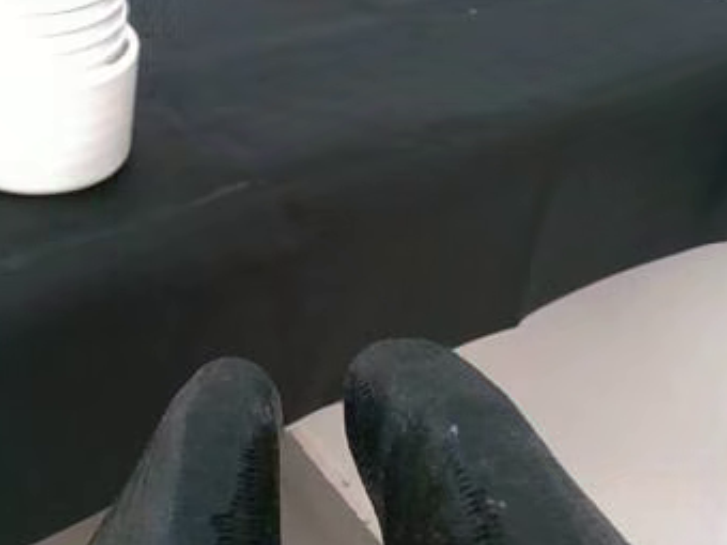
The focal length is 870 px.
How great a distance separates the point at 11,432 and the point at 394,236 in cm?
16.5

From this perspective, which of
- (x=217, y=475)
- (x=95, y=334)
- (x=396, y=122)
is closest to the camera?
(x=217, y=475)

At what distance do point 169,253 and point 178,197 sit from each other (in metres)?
0.023

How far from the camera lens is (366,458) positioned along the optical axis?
92 millimetres

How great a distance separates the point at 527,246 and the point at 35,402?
23.6 cm

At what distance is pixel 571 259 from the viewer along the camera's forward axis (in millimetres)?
449

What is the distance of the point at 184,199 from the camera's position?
0.306 meters

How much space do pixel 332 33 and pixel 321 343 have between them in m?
0.170

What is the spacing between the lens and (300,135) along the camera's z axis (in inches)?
14.08

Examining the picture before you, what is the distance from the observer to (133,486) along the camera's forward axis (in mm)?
74

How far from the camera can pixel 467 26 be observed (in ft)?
1.556

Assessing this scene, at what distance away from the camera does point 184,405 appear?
0.277 ft

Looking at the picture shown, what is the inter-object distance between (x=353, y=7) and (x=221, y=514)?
0.430m

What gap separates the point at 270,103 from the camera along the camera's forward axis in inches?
14.71

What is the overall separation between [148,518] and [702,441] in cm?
65.2

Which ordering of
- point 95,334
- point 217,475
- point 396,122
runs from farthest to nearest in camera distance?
point 396,122, point 95,334, point 217,475

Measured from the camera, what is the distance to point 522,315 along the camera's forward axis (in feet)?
1.473

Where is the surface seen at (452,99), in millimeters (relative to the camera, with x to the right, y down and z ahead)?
(40, -79, 409)

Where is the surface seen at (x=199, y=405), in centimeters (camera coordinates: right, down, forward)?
(-1.6, 1.3, 8.3)

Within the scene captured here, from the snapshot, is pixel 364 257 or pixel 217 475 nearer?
pixel 217 475

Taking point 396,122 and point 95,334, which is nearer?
point 95,334

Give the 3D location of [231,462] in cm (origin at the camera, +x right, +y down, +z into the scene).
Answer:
(-1.1, 1.6, 7.5)
